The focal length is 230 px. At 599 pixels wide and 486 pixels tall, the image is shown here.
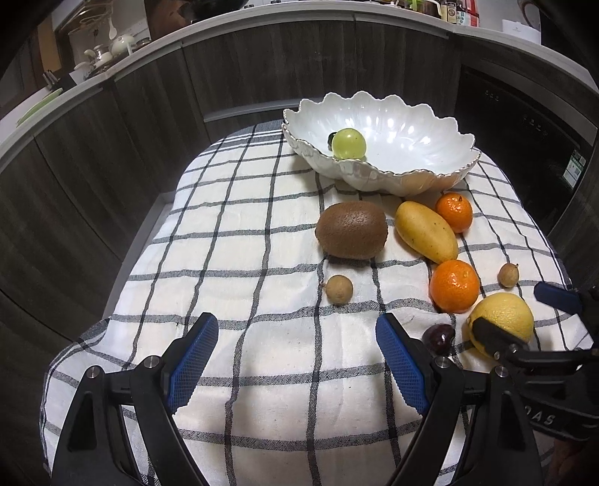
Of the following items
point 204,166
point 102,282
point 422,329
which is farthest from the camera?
point 102,282

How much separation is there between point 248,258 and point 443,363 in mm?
192

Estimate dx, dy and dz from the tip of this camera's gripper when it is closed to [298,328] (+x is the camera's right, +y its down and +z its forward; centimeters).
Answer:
(0.2, 2.2, 4.1)

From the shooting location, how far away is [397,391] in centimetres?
13.5

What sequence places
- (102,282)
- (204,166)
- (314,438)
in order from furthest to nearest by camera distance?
(102,282), (204,166), (314,438)

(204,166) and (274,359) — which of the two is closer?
(274,359)

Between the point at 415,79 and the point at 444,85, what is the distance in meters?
0.128

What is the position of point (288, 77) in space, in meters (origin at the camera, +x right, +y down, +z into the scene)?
(-0.032, -0.618, 0.630)

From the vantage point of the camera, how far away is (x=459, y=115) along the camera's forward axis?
588 millimetres

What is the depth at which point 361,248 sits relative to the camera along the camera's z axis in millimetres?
184

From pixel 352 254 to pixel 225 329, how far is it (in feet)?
0.408

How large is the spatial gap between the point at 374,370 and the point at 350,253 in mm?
96

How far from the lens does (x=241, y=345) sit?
0.165m

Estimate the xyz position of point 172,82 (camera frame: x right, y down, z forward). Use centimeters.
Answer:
(-47.3, -65.2, 58.9)

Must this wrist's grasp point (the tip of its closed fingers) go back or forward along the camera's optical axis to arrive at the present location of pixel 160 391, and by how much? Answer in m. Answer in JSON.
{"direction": "back", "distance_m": 0.075}

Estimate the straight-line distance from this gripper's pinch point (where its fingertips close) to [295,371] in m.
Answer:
0.057

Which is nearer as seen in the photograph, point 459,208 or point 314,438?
point 314,438

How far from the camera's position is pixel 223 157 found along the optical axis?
0.366m

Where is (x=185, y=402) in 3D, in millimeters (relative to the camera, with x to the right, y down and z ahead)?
(-41, 54, 64)

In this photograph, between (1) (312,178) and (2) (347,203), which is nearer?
(2) (347,203)

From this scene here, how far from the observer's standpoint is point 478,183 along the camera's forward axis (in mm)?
273

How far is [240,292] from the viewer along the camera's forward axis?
0.661 ft

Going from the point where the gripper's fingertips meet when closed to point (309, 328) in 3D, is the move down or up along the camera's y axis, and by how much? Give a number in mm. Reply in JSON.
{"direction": "down", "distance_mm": 22}

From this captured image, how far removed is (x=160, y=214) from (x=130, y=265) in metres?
0.351

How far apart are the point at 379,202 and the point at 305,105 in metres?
0.218

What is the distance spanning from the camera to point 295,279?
0.671 feet

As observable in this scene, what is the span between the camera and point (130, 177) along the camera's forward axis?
802 mm
